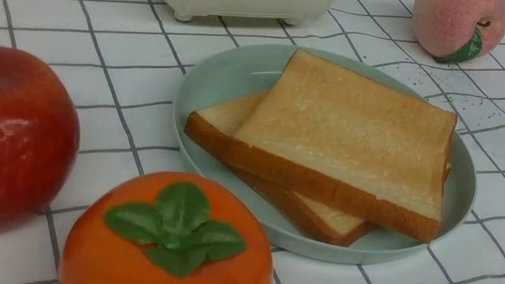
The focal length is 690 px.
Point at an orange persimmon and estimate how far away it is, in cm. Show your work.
Pixel: (166, 265)
Opposite edges: (58, 277), (271, 277)
Span in the image = 271 - 58 = 213 px
Real span: about 7.9 cm
Distance from the camera = focal length * real span / span in the image = 690 * 7.9 / 213 = 25.6 cm
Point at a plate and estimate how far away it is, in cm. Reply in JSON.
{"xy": [242, 71], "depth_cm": 45.2}
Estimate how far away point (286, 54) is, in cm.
47.4
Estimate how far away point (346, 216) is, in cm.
36.1
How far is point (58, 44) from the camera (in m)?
0.431
